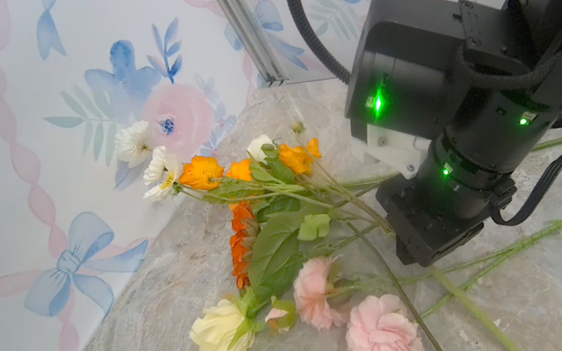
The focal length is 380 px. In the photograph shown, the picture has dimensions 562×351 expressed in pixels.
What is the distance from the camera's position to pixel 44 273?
56.9 centimetres

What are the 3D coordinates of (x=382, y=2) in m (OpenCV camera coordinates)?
(0.056, -0.087, 0.209)

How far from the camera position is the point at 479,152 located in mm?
229

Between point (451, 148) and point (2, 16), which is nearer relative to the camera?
point (451, 148)

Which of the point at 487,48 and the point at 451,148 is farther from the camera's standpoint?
the point at 451,148

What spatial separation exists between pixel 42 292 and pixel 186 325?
21.5 centimetres

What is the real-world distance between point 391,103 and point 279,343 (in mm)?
293

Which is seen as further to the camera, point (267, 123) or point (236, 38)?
point (236, 38)

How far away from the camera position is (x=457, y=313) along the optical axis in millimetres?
331

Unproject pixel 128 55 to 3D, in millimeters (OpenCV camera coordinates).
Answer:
(-233, -172, 660)

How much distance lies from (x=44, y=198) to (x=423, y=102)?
53.9 cm

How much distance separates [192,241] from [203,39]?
1.189ft

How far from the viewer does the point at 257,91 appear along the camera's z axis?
81.8 cm

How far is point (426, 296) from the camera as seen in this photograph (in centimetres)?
35.7

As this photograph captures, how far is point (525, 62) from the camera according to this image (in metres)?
0.186

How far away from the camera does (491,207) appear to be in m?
0.279

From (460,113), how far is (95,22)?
572 millimetres

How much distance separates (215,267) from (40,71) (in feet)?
1.100

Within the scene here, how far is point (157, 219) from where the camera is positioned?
689mm

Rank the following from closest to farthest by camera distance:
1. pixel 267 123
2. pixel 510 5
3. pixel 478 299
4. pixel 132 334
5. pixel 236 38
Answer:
pixel 510 5 < pixel 478 299 < pixel 132 334 < pixel 267 123 < pixel 236 38

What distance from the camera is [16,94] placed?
55.4 cm

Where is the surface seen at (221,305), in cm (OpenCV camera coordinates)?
(-6.4, 13.8, 43.8)

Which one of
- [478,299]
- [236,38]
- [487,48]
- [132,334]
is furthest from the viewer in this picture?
[236,38]
